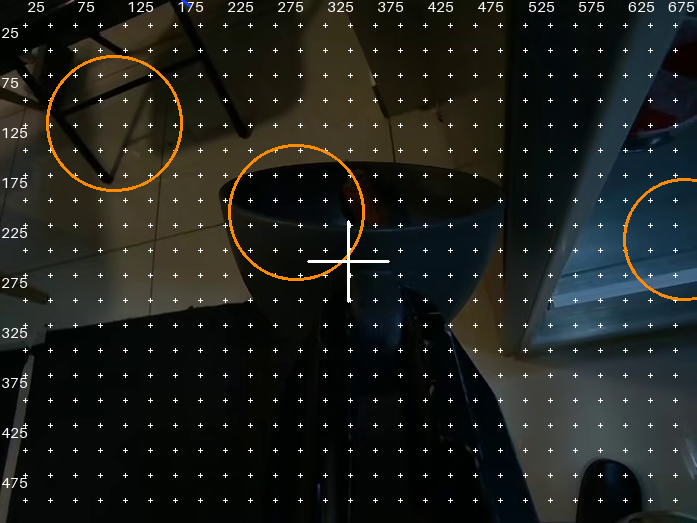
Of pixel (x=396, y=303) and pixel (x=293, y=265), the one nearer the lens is pixel (x=396, y=303).
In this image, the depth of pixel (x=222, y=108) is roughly 97 cm.
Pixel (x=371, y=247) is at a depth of 11 cm.
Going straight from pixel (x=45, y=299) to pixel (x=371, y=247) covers 110 cm.
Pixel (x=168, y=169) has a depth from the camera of 96 cm.
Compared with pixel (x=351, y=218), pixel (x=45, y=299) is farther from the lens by 73 cm.
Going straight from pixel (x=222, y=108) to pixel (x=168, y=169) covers 18 cm.
